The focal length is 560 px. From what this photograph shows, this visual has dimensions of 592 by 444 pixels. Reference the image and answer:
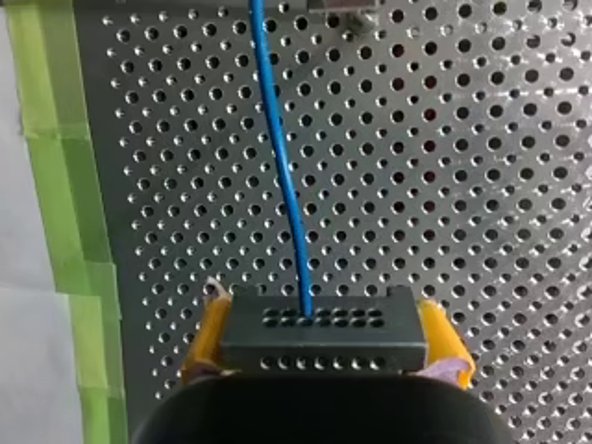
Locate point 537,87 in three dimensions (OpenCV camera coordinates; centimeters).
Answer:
(14.7, -8.2, 33.9)

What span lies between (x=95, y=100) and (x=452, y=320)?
0.291 meters

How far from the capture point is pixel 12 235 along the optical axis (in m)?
0.435

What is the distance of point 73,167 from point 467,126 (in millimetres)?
276

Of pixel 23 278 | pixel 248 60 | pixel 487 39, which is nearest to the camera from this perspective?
pixel 487 39

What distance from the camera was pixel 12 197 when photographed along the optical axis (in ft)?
1.398

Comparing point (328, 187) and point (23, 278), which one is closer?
point (328, 187)

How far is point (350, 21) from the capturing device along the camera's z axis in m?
0.350

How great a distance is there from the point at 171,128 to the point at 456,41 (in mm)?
195

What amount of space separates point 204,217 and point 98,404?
0.620 ft

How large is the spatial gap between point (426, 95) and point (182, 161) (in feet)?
0.562

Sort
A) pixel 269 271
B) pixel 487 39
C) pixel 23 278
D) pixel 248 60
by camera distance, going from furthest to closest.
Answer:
pixel 23 278 > pixel 269 271 > pixel 248 60 > pixel 487 39

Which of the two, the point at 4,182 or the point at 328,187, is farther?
the point at 4,182

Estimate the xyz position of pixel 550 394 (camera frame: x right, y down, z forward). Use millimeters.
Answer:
(181, 123, 389)

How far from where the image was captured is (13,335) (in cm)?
46.1

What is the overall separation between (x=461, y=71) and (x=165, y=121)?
0.199m

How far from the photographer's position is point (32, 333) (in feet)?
1.498

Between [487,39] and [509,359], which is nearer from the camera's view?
[487,39]

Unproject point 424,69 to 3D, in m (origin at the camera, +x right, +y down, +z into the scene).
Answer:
(0.080, -0.095, 0.349)

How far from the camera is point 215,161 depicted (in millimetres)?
389

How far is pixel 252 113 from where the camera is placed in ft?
1.232

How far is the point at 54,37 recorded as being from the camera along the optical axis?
390 mm

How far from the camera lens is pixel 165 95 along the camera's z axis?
1.264ft
